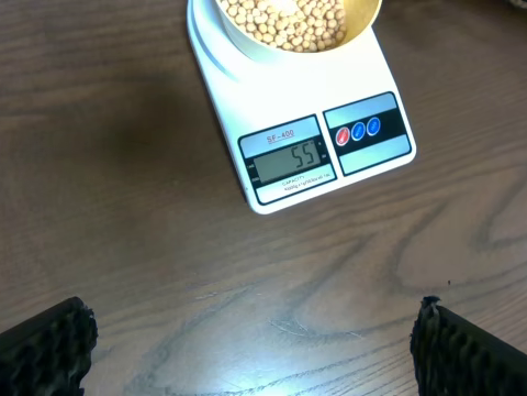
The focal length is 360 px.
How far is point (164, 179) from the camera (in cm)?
27.9
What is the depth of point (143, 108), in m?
0.285
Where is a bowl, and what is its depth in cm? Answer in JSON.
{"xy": [264, 53], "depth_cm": 23.3}
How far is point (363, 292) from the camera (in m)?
0.290
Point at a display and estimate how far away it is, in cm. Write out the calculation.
Position in the image: (295, 158)
Edge pixels: (257, 171), (317, 151)
Size in the image = sqrt((317 - 257)**2 + (171 - 151)**2) = 63 px
Real size ~ 5.1 cm
Distance from the camera = focal length * real size / size in the image = 360 * 5.1 / 63 = 29.1 cm
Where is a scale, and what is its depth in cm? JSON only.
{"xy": [313, 117], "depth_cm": 28.3}
